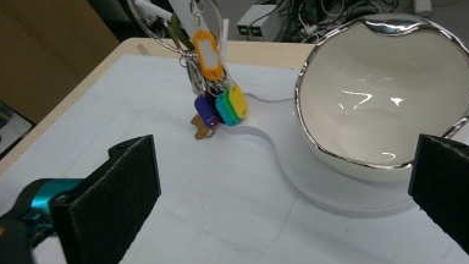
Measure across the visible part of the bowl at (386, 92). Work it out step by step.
True size ≈ 12.5 cm
Edges: (317, 153), (446, 30)
Size in pixels = sqrt((446 - 317)^2 + (153 - 30)^2) = 178 px
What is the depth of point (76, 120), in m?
0.462
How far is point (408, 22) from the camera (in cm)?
18.8
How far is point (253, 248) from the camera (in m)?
0.244
